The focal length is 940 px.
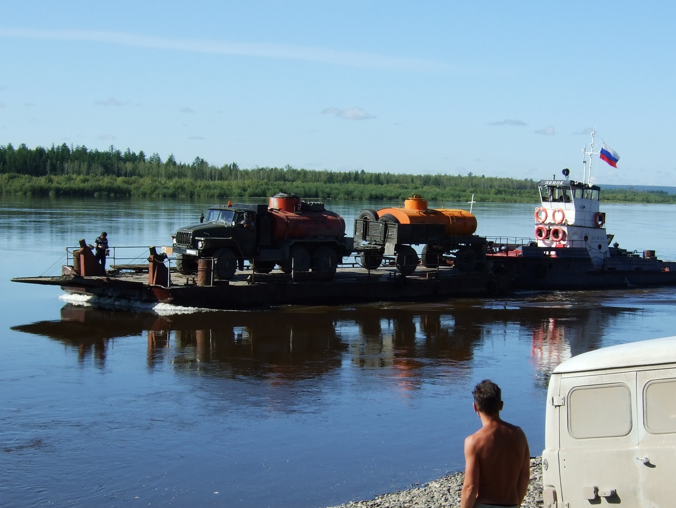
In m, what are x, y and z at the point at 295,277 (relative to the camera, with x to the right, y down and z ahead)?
(-1.36, 0.76, 30.31)

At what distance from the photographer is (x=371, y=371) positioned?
20.9m

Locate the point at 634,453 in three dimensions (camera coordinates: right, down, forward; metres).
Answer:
(2.06, 1.38, 6.40)

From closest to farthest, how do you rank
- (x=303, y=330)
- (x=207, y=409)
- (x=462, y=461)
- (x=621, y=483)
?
(x=621, y=483) < (x=462, y=461) < (x=207, y=409) < (x=303, y=330)

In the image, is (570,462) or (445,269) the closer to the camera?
(570,462)

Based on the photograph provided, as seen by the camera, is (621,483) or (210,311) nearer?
(621,483)

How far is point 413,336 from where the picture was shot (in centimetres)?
2636

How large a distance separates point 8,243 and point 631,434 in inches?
1855

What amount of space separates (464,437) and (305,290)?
15881 millimetres

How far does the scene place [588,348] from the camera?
25039 millimetres

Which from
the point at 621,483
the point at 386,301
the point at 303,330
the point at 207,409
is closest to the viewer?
the point at 621,483

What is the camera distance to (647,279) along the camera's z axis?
39.3m

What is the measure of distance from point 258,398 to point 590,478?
1177cm

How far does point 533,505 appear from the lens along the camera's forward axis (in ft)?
33.4

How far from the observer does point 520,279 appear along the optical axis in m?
37.1

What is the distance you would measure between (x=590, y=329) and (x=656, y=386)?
23.2 m

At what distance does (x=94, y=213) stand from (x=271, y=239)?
51.2 meters

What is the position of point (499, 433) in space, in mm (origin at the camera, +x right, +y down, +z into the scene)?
(1019, 1133, 5867)

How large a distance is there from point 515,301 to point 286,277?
9345 millimetres

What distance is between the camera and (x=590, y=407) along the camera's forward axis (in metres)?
6.64

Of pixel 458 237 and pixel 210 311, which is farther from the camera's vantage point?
pixel 458 237

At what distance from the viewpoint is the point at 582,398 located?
670cm

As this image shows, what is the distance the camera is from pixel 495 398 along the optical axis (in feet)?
19.2
